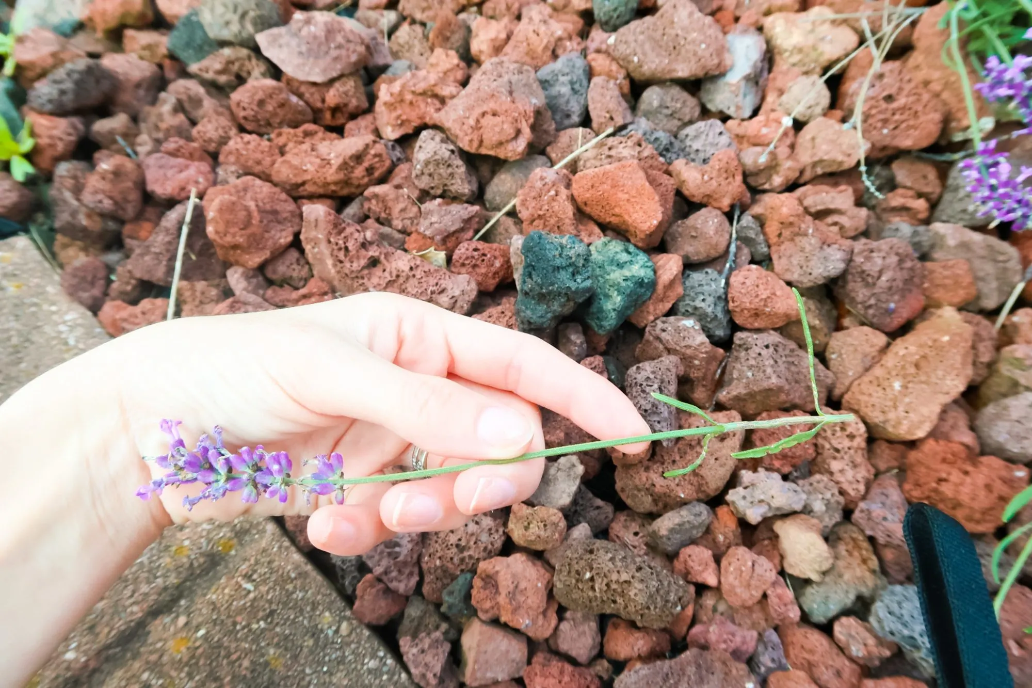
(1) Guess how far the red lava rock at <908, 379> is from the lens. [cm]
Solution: Maybe 25.2 centimetres.
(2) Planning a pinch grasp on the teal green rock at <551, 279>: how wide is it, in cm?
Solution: I'd put it at 2.6 centimetres.
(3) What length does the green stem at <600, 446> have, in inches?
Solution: I'd put the green stem at <600, 446> at 5.2 inches.
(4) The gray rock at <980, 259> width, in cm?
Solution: I'd estimate 2.7 centimetres.
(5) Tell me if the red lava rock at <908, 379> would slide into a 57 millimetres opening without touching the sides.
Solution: Yes.
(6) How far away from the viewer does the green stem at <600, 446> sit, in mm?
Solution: It's about 186 millimetres away.
